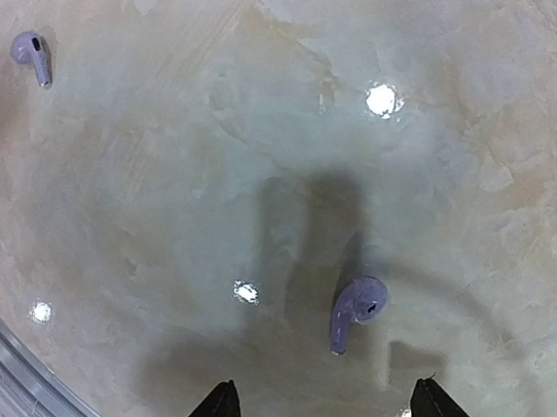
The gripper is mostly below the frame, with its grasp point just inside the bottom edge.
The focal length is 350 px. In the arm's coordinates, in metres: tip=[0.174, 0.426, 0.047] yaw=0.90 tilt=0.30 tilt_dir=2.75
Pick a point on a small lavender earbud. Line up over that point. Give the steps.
Small lavender earbud: pixel (362, 300)
Going straight down, the gripper lands at: (332, 343)
Offset right in the picture ~ 0.011 m
Offset up in the picture ~ 0.018 m
Picture right, in the arm's axes = (cos(yaw), sin(yaw)) = (cos(0.90), sin(0.90)) = (0.622, 0.783)
Picture up, in the arm's axes = (-sin(yaw), cos(yaw)) = (-0.783, 0.622)
Move = offset right * picture right + offset up * picture up = 0.011 * (0.622, 0.783) + 0.018 * (-0.783, 0.622) = (-0.007, 0.020) m
New position = tip + move = (0.174, 0.426) + (-0.007, 0.020) = (0.167, 0.446) m
Length of the move = sqrt((-0.007)**2 + 0.020**2) = 0.021 m
Lined up already (within 0.02 m)? 0.021 >= 0.02, so no
